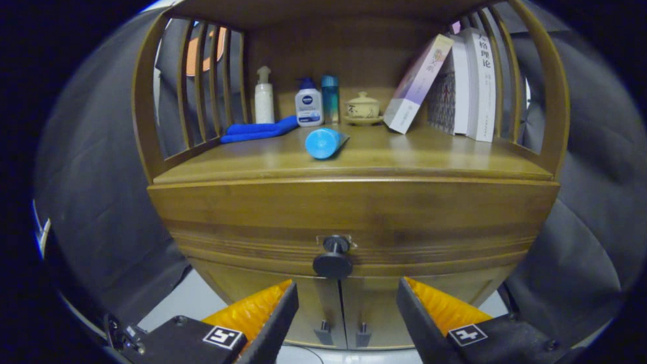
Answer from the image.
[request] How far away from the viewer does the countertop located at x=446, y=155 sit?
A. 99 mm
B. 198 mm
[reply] B
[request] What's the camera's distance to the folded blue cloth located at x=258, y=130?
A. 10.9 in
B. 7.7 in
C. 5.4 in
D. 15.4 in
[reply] D
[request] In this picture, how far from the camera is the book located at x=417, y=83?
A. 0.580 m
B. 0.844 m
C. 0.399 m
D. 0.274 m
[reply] D
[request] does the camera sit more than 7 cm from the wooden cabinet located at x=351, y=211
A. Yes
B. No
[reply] A
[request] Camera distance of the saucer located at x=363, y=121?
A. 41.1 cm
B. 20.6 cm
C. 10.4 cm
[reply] A
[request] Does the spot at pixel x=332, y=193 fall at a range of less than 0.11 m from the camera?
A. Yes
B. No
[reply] B
